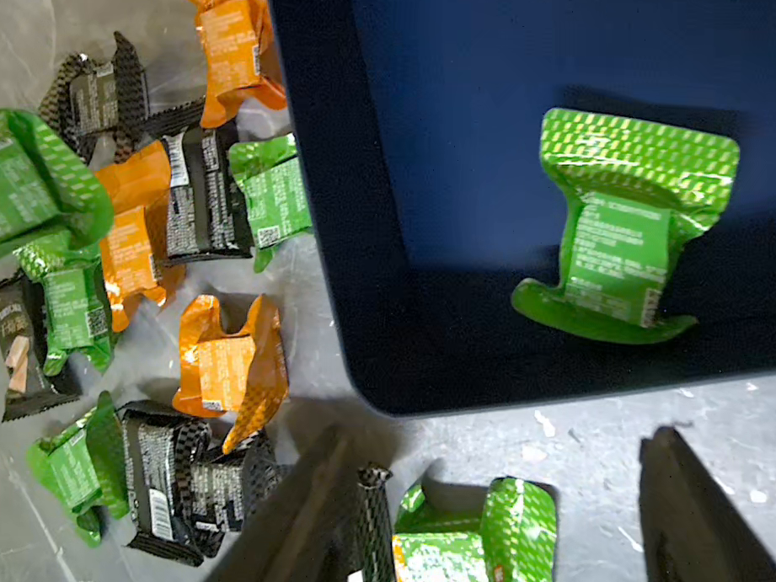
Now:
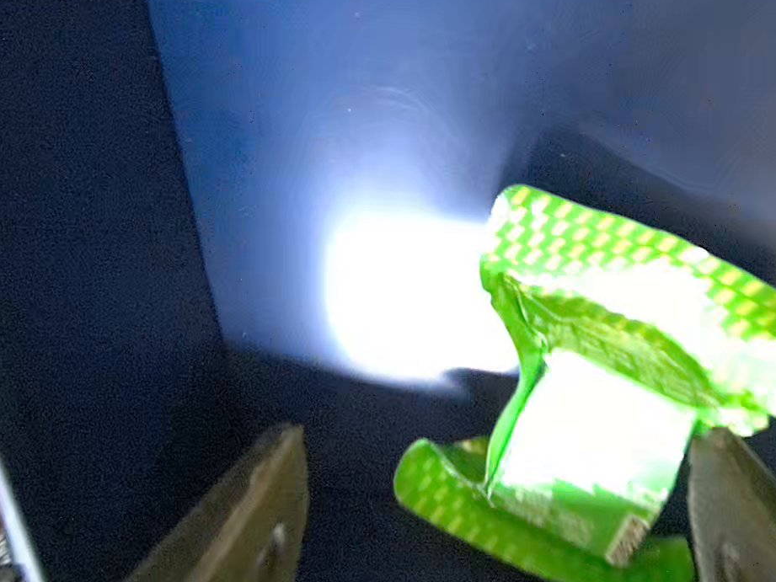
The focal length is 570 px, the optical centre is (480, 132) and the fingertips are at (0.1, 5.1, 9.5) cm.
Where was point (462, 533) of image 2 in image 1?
[556, 324]
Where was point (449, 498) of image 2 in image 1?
[545, 304]
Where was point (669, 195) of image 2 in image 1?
[636, 104]
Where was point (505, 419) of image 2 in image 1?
[565, 245]
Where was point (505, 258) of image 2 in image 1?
[552, 152]
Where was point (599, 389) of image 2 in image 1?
[613, 212]
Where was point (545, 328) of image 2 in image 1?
[580, 186]
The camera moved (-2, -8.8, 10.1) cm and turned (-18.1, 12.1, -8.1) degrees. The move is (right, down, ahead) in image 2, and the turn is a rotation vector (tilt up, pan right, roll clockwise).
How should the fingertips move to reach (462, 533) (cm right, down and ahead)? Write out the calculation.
Match in image 1: (556, 324)
Lens distortion: small
Corrected for the turn = (556, 324) rotated by (18.1, -12.1, 8.1) degrees = (420, 137)
Shift in y = 137 - 533 = -396 px
Pixels from centre = 137 - 132 = 5 px
Depth = (focal length * move down - pixels from centre * move ahead) / shift = (570 * (-8.8) - 5 * 10.1) / (-396) = (-5016 - 50.5) / (-396) = -5066.5 / (-396) = 12.8 cm
Right of the camera ~ -0.4 cm
Down from the camera ~ 8.4 cm
Offset = (right, down, depth) - fingertips = (-0.4, 8.4, 12.8) - (0.1, 5.1, 9.5) = (-0.5, 3.3, 3.3) cm
Between the fingers? no
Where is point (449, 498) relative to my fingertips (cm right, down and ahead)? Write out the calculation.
Match in image 1: (545, 304)
Lens distortion: small
Corrected for the turn = (545, 304) rotated by (18.1, -12.1, 8.1) degrees = (412, 118)
Shift in y = 118 - 498 = -380 px
Pixels from centre = 118 - 132 = -14 px
Depth = (focal length * move down - pixels from centre * move ahead) / shift = (570 * (-8.8) - (-14) * 10.1) / (-380) = (-5016 - (-141.4)) / (-380) = -4874.6 / (-380) = 12.8 cm
Right of the camera ~ -0.7 cm
Down from the camera ~ 7.7 cm
Offset = (right, down, depth) - fingertips = (-0.7, 7.7, 12.8) - (0.1, 5.1, 9.5) = (-0.8, 2.6, 3.3) cm
Between the fingers? no
